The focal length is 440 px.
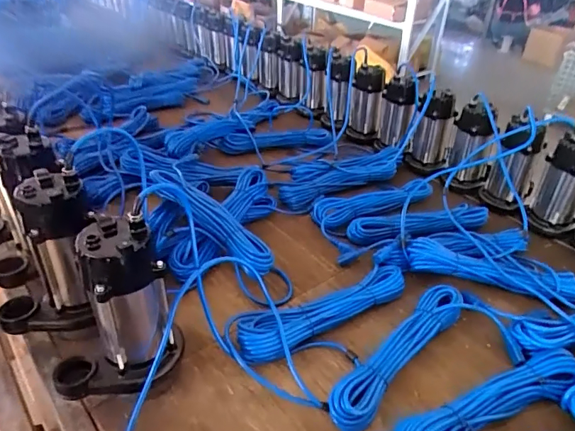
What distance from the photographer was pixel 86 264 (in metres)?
0.535

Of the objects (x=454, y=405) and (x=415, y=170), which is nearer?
(x=454, y=405)

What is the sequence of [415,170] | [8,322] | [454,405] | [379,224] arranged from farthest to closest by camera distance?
[415,170] → [379,224] → [8,322] → [454,405]

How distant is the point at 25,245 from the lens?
83.7 centimetres

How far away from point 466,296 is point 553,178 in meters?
0.417

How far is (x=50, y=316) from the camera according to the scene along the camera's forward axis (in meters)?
0.713

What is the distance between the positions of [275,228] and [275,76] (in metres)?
0.901

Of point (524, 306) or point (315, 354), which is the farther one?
point (524, 306)

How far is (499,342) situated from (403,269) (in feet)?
0.734

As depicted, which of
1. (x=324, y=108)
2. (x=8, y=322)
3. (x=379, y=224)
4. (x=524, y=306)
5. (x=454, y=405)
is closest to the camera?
(x=454, y=405)

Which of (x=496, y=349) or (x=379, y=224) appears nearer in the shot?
(x=496, y=349)

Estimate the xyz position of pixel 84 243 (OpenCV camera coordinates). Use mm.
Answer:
(-242, 34, 546)

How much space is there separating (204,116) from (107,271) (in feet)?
3.580

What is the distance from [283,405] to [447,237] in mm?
533

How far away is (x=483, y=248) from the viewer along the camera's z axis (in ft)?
3.067

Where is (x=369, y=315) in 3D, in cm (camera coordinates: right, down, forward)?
(15.6, 19.0, 82.7)

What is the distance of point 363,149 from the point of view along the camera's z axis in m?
1.472

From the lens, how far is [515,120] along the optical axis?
1044mm

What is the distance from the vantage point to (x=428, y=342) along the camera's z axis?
2.499 ft

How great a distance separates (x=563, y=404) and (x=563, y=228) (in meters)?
0.559

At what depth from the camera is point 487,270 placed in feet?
2.897

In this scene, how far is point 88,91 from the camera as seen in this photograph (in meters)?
1.425

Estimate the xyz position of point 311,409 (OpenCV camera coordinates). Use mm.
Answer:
(37, 287, 650)
